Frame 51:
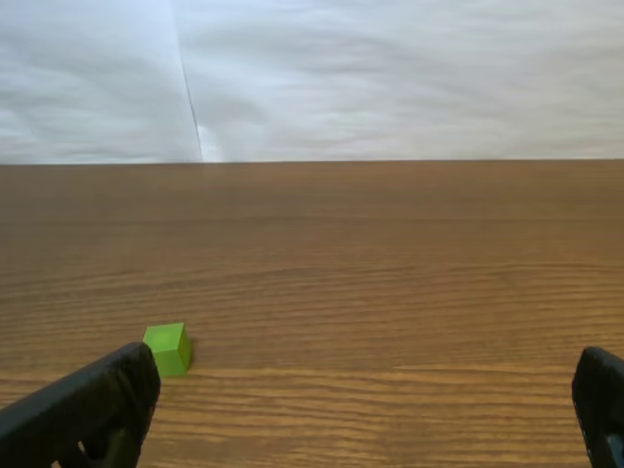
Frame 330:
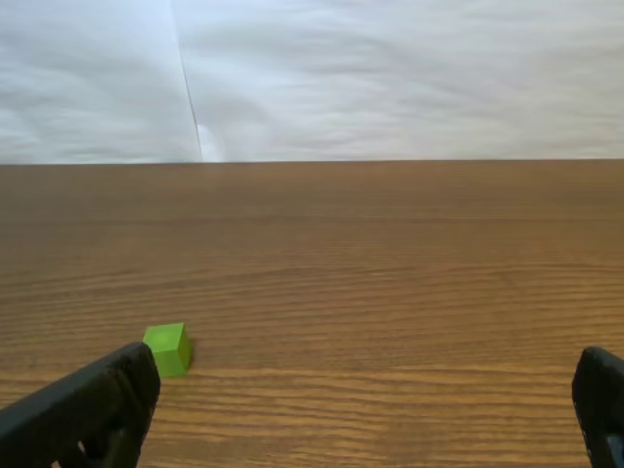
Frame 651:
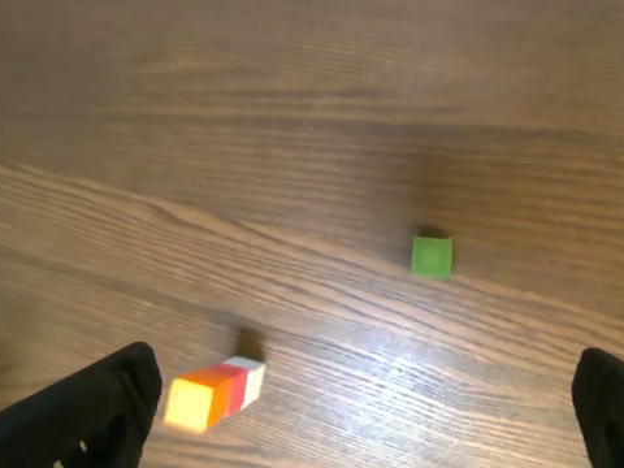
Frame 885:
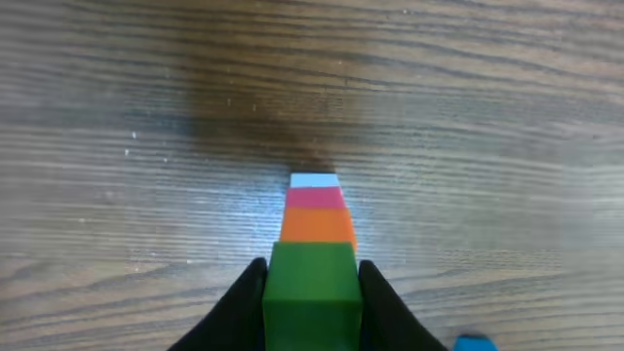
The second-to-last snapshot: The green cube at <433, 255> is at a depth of 290mm.
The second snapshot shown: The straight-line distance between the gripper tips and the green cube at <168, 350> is 243mm.
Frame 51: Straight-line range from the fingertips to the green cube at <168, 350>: 243mm.
